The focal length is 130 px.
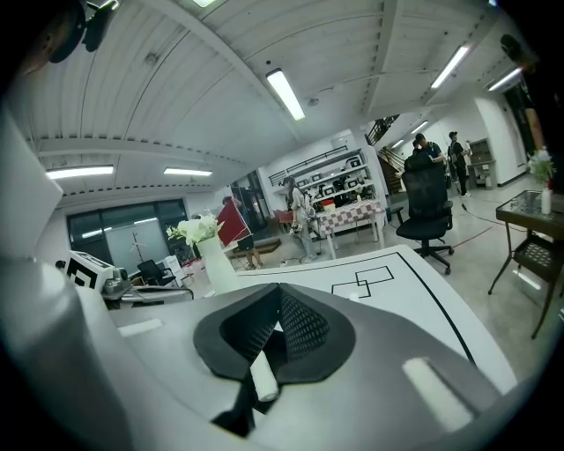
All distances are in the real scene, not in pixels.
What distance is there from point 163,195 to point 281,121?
4.122m

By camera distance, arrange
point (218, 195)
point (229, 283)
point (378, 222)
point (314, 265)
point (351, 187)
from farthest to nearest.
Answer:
point (218, 195), point (351, 187), point (378, 222), point (314, 265), point (229, 283)

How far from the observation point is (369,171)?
2913 mm

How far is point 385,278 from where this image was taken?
279mm

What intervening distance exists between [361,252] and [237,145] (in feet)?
11.586

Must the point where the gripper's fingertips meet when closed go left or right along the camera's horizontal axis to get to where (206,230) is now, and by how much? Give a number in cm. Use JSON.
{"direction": "left", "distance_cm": 20.7}

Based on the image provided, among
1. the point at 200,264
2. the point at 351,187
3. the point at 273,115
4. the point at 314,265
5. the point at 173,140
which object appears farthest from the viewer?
the point at 200,264

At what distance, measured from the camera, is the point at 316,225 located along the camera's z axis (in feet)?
7.839

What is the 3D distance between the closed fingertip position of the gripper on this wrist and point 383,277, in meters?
0.349

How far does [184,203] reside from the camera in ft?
13.176

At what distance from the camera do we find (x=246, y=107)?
182.5 cm

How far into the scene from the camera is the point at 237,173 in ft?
14.504

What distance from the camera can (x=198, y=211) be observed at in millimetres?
4194

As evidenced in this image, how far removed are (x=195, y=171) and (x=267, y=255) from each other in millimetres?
2737

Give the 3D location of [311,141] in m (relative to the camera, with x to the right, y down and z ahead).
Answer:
(0.895, -2.381, 3.565)

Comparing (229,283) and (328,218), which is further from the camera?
(328,218)

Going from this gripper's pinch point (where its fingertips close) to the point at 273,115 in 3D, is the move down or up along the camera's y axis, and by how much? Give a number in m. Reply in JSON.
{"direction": "up", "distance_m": 2.191}

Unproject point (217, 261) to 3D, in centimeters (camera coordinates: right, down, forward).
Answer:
(-20.0, 12.5, 38.1)

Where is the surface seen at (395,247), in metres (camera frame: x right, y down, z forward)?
(0.411, 0.094, 0.390)

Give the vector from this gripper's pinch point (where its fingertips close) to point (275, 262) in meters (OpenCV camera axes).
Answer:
(-0.127, 0.865, 2.722)

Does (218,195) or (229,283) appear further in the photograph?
(218,195)

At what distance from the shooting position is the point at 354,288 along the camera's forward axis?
0.987 feet

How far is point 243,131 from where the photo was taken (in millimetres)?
2494

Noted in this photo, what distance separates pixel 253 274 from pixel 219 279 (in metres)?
0.258

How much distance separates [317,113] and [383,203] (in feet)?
8.922

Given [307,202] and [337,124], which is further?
[337,124]

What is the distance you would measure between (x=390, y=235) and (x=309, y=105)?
273.1cm
